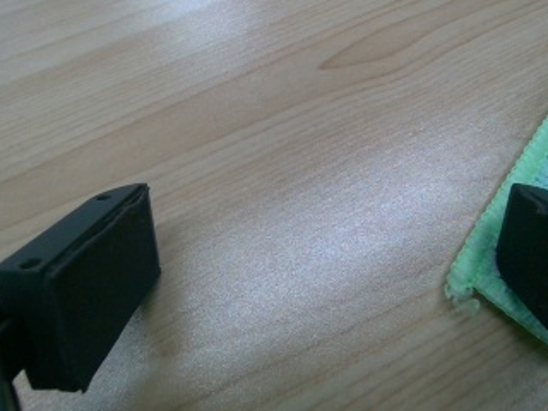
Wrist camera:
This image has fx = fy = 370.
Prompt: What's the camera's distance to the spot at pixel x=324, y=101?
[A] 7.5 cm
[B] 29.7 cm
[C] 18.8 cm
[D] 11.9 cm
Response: [D] 11.9 cm

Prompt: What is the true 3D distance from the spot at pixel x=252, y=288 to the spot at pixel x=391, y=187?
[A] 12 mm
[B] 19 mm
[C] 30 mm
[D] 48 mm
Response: [D] 48 mm

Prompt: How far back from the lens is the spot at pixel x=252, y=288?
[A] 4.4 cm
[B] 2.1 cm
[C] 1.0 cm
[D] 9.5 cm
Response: [D] 9.5 cm

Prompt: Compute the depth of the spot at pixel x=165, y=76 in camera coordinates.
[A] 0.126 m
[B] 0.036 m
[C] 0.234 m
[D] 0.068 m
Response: [A] 0.126 m

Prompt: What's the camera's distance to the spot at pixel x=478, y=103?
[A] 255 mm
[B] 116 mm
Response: [B] 116 mm

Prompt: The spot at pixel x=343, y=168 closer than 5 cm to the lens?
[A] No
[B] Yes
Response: [A] No

